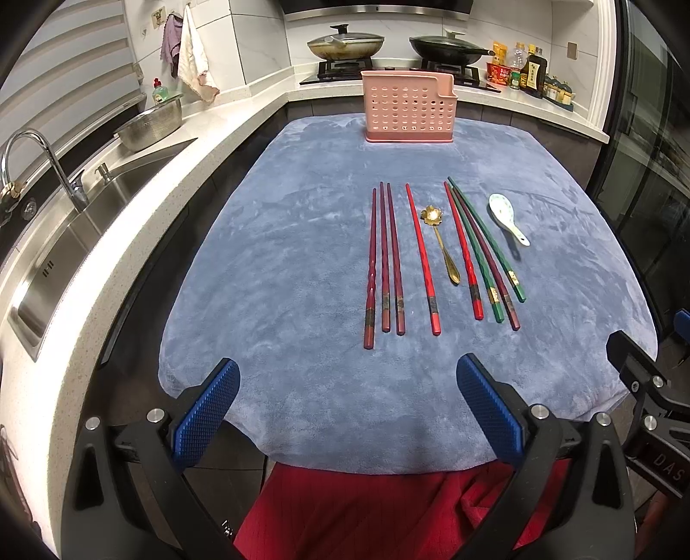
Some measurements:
Is it more than 200 millimetres from the camera to the point at (465, 365)? Write 1 for yes and 0 for no. 0
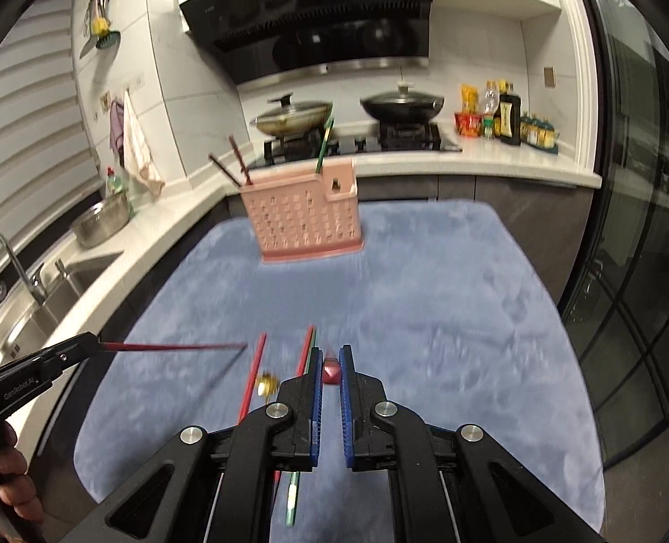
Is it more than 100 millimetres from the camera to the point at (488, 383)? Write 1 for yes and 0 for no. 1
